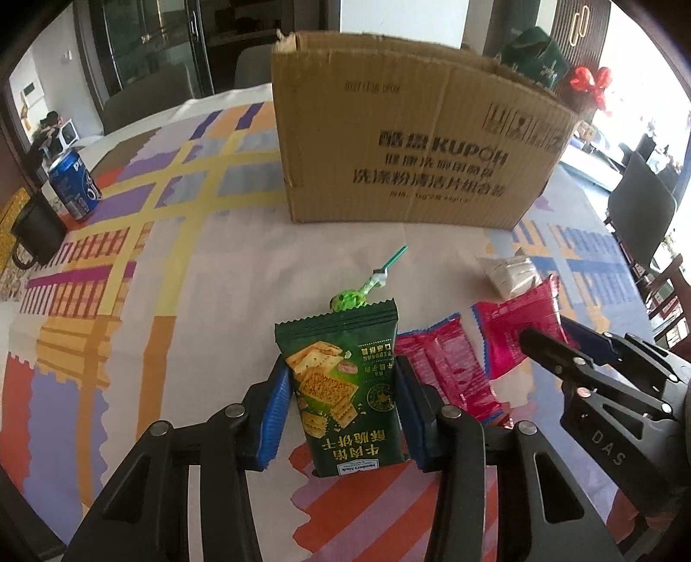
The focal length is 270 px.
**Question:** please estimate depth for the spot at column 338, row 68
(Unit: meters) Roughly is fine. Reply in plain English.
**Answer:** Measured from the camera, the spot at column 338, row 68 is 0.11 m away.

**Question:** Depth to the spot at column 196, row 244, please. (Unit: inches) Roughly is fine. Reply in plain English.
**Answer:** Looking through the camera, the spot at column 196, row 244 is about 9 in away.

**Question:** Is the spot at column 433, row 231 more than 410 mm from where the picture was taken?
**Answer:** no

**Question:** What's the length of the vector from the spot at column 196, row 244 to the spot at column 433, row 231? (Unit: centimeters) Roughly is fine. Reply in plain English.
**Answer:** The 3D distance between the spot at column 196, row 244 and the spot at column 433, row 231 comes to 22 cm.

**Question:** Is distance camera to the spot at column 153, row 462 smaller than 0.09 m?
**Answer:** yes

